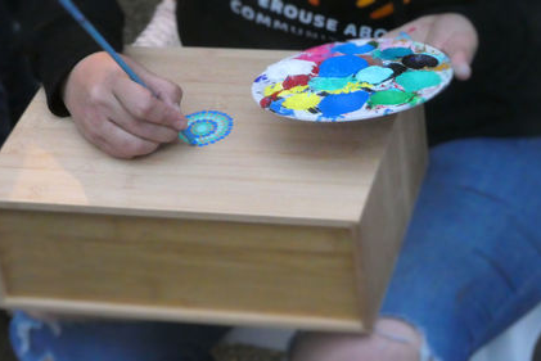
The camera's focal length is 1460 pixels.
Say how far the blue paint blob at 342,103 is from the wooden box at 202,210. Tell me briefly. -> Roughly 0.17m in a straight line.
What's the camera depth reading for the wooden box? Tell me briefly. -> Somewhere near 1.38m.
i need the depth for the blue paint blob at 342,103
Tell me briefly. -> Maybe 1.41m.
